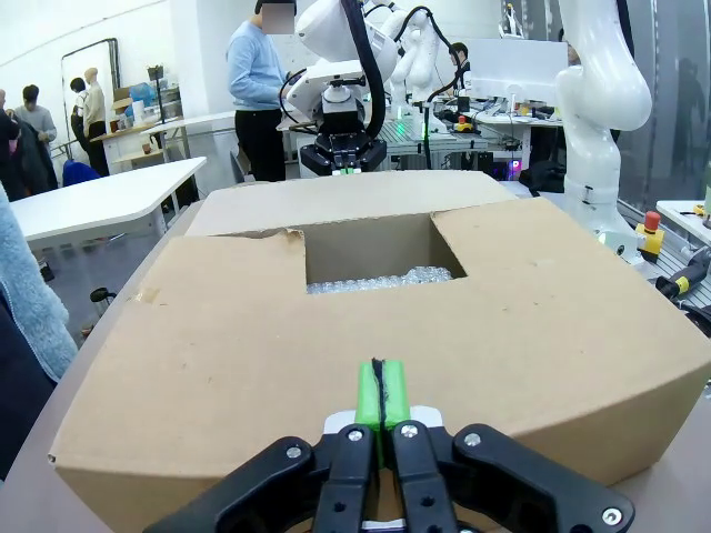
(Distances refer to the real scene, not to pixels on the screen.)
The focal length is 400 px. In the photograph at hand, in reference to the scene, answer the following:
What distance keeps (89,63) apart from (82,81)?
1.094 ft

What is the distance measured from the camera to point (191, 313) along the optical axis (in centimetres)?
22.9

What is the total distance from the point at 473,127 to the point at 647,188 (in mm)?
2063

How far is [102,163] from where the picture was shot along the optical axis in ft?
12.67

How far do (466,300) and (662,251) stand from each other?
858 mm

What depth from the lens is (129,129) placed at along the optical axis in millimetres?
3548

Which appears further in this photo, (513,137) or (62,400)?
(513,137)

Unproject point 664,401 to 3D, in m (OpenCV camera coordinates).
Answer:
(0.158, 0.066, 0.152)

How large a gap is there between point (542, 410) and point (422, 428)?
0.243 ft

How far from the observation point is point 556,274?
238 millimetres

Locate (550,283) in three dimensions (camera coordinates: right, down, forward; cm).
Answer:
(12.3, 0.8, 23.1)

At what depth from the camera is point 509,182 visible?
6.940ft

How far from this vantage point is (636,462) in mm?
185

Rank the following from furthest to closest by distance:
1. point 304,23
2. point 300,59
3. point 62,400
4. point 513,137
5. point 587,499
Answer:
point 300,59, point 513,137, point 304,23, point 62,400, point 587,499

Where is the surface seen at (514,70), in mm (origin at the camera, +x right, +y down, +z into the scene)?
(904, -1127, 1936)

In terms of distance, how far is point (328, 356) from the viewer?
0.587ft

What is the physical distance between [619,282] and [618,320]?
4.5cm

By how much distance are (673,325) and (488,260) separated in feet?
0.43

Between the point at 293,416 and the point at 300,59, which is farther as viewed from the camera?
the point at 300,59

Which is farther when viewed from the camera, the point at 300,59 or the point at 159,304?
the point at 300,59

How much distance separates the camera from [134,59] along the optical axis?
153.67 inches

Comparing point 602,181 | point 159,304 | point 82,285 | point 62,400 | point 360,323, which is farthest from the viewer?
point 82,285

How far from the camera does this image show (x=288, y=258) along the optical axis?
298 millimetres
